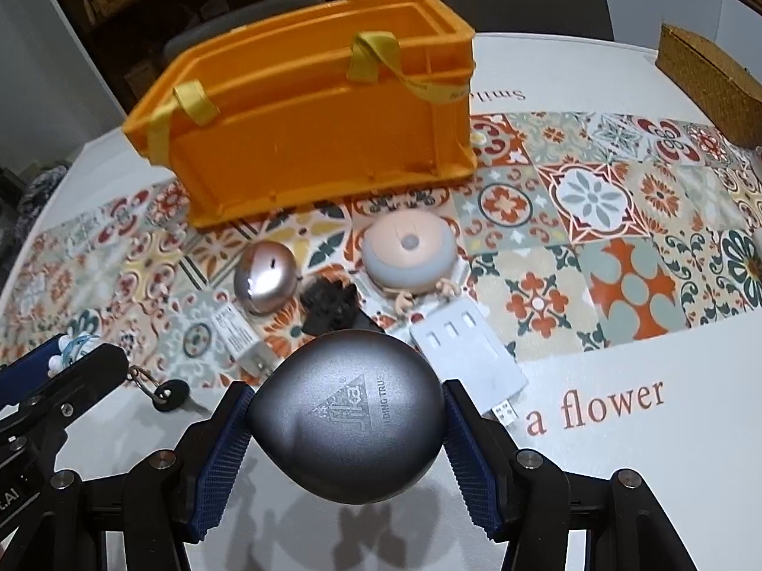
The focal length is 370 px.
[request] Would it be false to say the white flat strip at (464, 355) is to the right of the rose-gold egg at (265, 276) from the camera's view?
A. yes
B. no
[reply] B
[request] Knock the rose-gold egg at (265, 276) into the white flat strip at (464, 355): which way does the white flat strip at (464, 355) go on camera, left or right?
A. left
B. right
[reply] B
